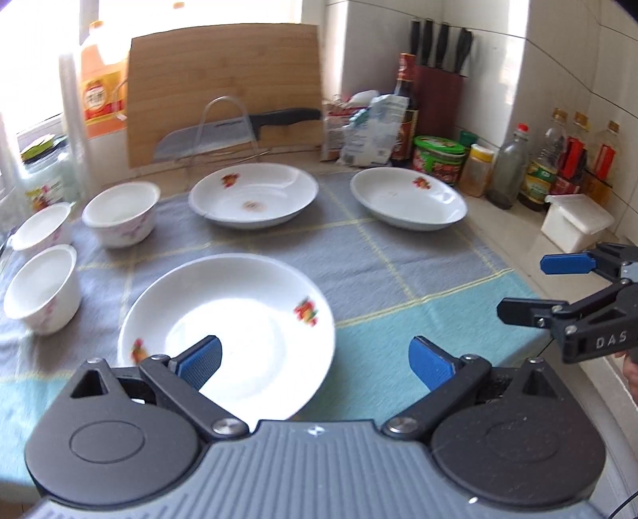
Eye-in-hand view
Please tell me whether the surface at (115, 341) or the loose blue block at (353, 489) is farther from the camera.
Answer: Loose blue block not found.
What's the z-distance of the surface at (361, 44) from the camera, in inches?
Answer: About 19.4 inches.
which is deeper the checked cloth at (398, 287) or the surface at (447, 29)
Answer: The surface at (447, 29).
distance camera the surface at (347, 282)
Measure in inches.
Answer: About 12.7 inches.
